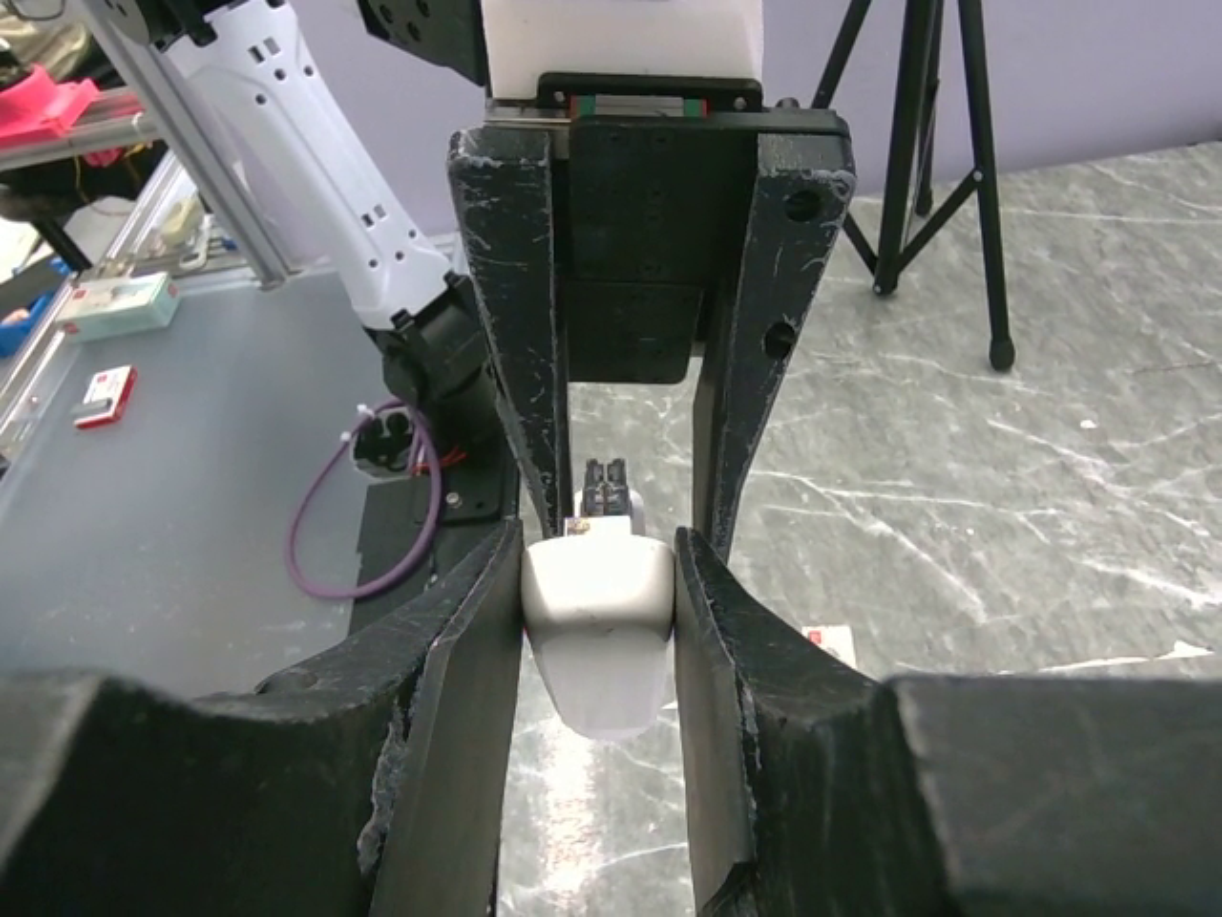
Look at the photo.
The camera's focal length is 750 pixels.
Q: The box at x=111, y=306: how long? Answer in a sentence.
A: It's 12.6cm long.
Q: Estimate depth: the box at x=111, y=306. Answer in a sentence.
A: The camera is 80.1cm from the box at x=111, y=306.
